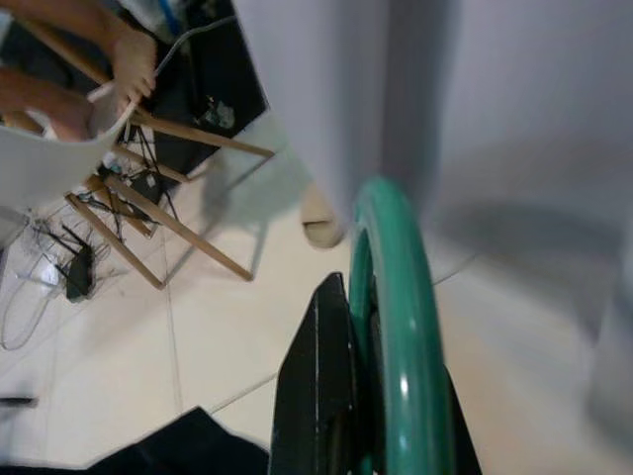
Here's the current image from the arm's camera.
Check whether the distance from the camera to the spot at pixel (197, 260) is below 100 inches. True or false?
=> true
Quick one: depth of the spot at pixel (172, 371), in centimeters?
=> approx. 102.2 centimeters
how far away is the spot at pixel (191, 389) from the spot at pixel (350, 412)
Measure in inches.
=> approx. 40.2 inches
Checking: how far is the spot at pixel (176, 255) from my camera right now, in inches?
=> approx. 47.5 inches
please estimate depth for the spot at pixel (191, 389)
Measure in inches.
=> approx. 38.2 inches
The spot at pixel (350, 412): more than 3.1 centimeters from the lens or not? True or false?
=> true
